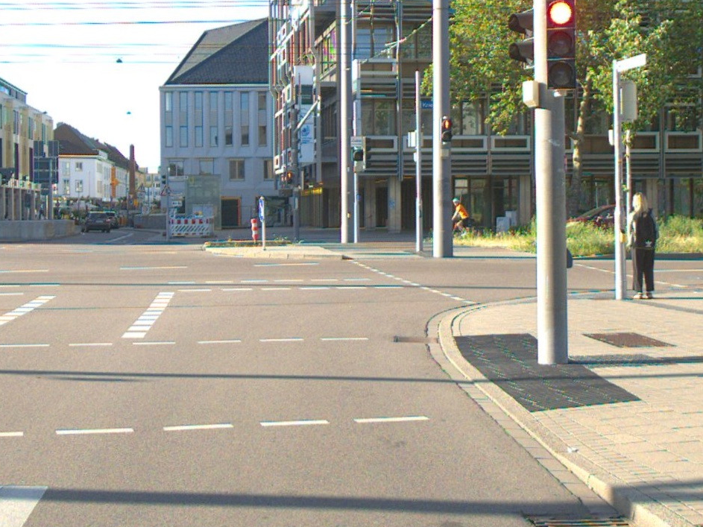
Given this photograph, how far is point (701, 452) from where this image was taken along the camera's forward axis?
740 cm

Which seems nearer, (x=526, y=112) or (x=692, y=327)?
(x=692, y=327)

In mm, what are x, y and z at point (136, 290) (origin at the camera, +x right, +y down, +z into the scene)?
(-3636, 432, 20251)

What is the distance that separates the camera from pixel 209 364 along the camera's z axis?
11258 mm

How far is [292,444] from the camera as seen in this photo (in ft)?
25.3

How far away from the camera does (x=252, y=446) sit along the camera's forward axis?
7.59 m

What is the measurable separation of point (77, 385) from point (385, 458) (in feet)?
11.8

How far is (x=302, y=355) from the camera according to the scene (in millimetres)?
12029

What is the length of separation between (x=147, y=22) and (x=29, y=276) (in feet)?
47.4

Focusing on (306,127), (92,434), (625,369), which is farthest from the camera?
(306,127)

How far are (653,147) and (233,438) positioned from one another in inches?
2498

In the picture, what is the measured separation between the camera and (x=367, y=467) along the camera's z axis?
709cm

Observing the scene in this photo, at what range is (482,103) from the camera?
67776 mm

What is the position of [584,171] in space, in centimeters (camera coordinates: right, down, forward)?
(1295, -490, 6765)

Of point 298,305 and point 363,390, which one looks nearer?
point 363,390

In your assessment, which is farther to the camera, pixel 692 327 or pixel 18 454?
pixel 692 327

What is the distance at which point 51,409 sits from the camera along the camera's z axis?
346 inches

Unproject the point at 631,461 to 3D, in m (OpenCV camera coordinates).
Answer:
(1.66, 1.11, 7.28)

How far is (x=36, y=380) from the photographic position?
1015 cm

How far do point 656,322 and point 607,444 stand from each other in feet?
24.6

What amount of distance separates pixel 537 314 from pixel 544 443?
8.17 meters

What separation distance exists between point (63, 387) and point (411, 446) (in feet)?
11.2

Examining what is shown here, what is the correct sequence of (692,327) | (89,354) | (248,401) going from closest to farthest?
(248,401), (89,354), (692,327)
